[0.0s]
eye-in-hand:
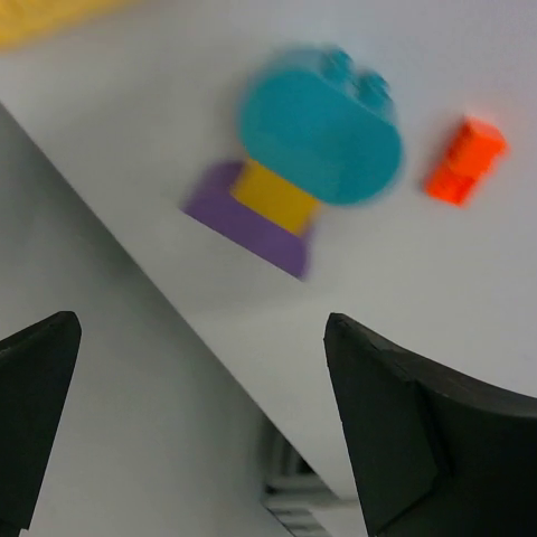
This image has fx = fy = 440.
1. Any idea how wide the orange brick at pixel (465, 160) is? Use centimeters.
1.6
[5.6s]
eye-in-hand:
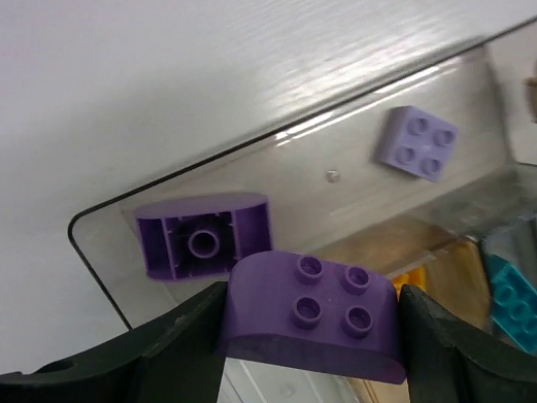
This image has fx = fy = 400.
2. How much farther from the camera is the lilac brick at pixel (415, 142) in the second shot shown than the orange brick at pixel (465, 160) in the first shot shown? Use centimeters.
4.5
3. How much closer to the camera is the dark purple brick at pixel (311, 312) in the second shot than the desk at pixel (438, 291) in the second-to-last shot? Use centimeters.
10.4
